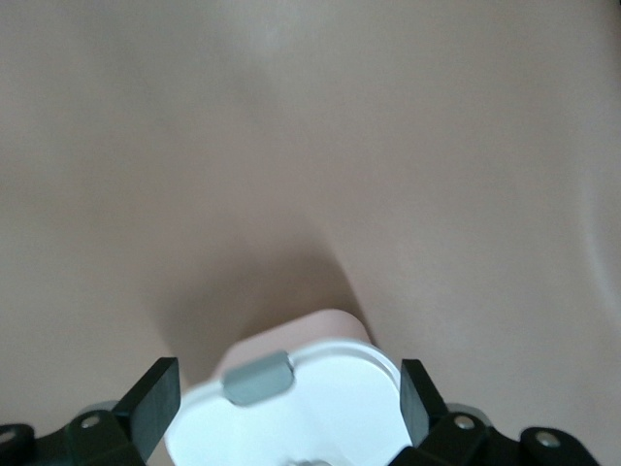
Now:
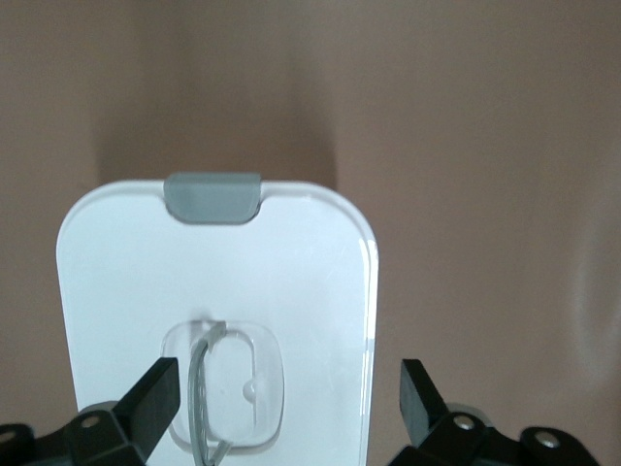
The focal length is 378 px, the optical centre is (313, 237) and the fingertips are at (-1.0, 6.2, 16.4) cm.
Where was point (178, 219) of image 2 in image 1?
[241, 406]
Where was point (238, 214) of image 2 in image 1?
[281, 385]
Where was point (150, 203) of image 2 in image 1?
[219, 403]
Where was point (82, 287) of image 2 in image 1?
out of view
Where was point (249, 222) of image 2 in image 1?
[291, 387]
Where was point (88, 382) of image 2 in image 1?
out of view
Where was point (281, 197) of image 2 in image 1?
[309, 363]
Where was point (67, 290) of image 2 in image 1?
out of view
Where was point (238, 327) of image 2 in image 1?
[318, 459]
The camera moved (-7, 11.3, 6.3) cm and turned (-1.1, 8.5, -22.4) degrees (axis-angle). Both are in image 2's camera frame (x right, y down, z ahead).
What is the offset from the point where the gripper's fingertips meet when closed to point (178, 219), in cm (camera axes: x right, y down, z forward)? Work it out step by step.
Same point in image 1: (241, 406)
Lens distortion: small
With the camera's turn undone = (241, 406) rotated by (1.1, -8.5, 22.4) degrees = (121, 353)
Parallax in y = 353 - 219 = 134 px
Pixels from centre = 353 - 237 = 116 px
Depth = (focal length * move down - pixels from centre * move ahead) / parallax = (378 * 11.3 - 116 * 6.3) / 134 = (4271.4 - 730.8) / 134 = 3540.6 / 134 = 26.4 cm
Right of the camera = (x - centre x) * depth / focal length = (178 - 313) * 26.4 / 378 = -9.4 cm
Down from the camera = (y - centre y) * depth / focal length = (219 - 237) * 26.4 / 378 = -1.3 cm
From the fingertips = (right, down, depth) - fingertips = (-9.4, -1.3, 26.4) - (-1.0, 6.2, 16.4) = (-8.4, -7.5, 10.0) cm
Between the fingers? no
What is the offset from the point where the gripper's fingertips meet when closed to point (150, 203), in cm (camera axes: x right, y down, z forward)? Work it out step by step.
Same point in image 1: (219, 403)
Lens distortion: small
With the camera's turn undone = (219, 403) rotated by (1.1, -8.5, 22.4) degrees = (100, 343)
Parallax in y = 343 - 203 = 140 px
Pixels from centre = 343 - 237 = 106 px
Depth = (focal length * move down - pixels from centre * move ahead) / parallax = (378 * 11.3 - 106 * 6.3) / 140 = (4271.4 - 667.8) / 140 = 3603.6 / 140 = 25.7 cm
Right of the camera = (x - centre x) * depth / focal length = (150 - 313) * 25.7 / 378 = -11.1 cm
Down from the camera = (y - centre y) * depth / focal length = (203 - 237) * 25.7 / 378 = -2.3 cm
From the fingertips = (right, down, depth) - fingertips = (-11.1, -2.3, 25.7) - (-1.0, 6.2, 16.4) = (-10.1, -8.5, 9.3) cm
Between the fingers? no
